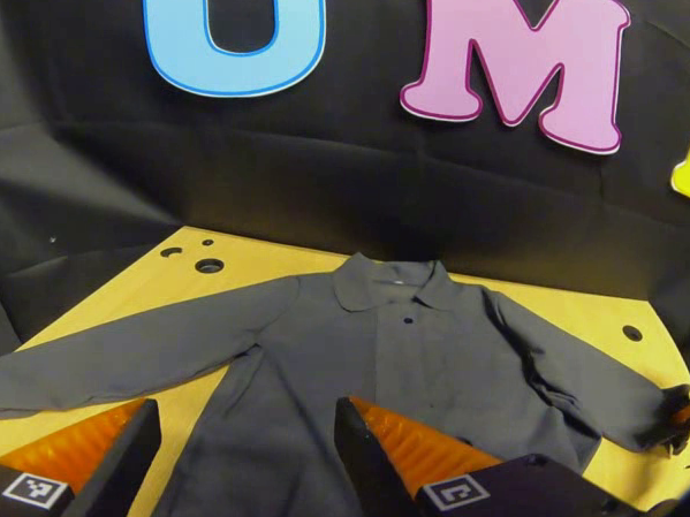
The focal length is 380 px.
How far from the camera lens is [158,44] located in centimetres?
44.6

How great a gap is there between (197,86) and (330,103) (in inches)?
8.44

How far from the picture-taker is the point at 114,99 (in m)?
0.52

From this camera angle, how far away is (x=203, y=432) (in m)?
0.32

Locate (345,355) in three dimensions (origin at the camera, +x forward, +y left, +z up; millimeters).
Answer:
(456, -4, -139)

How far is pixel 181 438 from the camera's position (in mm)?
310

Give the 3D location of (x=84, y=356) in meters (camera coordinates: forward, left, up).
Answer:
(0.359, 0.312, -0.146)

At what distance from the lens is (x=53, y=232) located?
609 mm

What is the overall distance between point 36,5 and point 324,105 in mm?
654

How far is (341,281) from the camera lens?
60.8 centimetres

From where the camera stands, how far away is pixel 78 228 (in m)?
0.64

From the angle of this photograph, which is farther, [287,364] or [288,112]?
[288,112]

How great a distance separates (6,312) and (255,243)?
0.63 metres

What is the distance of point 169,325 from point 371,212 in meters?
0.39

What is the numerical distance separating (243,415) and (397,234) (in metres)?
0.45

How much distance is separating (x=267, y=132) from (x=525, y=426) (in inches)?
23.88

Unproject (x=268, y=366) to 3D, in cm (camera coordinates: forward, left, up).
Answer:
(42.0, 8.6, -14.9)

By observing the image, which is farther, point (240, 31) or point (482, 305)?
point (482, 305)

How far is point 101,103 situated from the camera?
521 millimetres

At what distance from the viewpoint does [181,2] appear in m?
0.40

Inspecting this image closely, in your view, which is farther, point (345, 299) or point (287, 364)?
point (345, 299)
